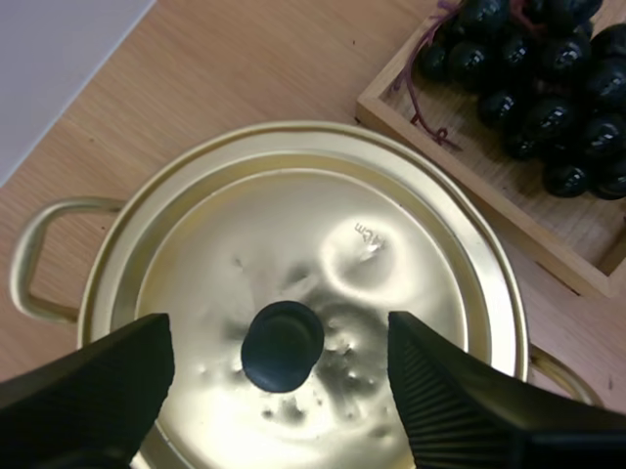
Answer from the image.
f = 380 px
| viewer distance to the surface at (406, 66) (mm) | 201 |
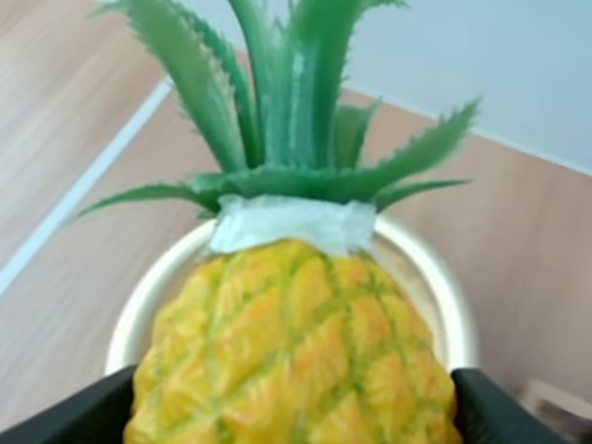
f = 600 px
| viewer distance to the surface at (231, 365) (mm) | 92 |
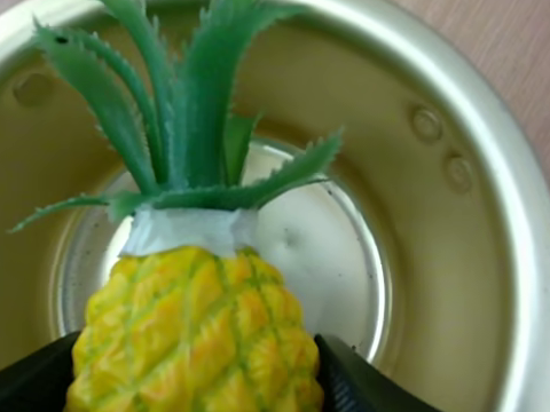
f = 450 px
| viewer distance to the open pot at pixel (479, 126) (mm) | 103 |
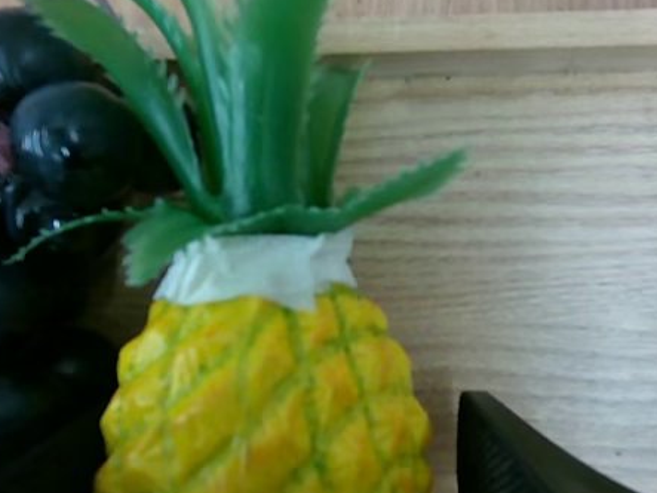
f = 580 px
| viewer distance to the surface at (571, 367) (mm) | 129 |
